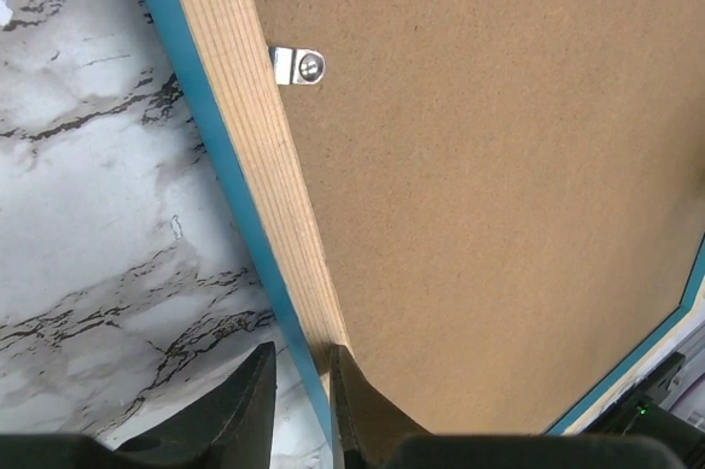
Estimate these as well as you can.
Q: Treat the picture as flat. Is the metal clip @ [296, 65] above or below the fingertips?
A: Above.
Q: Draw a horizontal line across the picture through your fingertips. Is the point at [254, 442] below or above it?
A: Below.
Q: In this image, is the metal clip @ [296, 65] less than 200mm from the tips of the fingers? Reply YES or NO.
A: YES.
